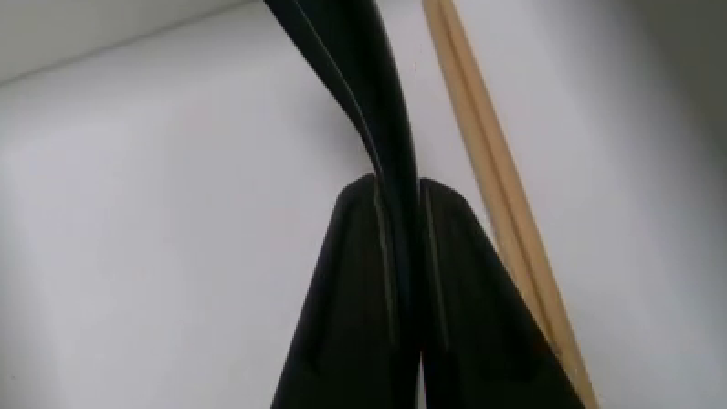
Q1. Has point column 528, row 57 got more than 0.4 metres of space between it and the camera?
1) Yes 2) No
A1. 2

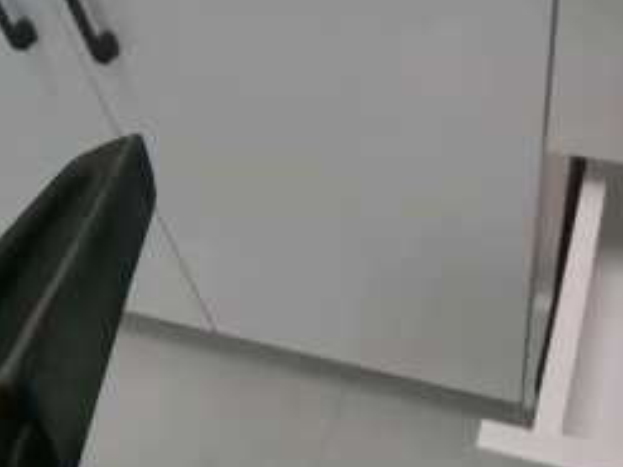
Q2. Has point column 382, row 99 got more than 1.5 metres of space between it and the camera?
1) No 2) Yes
A2. 1

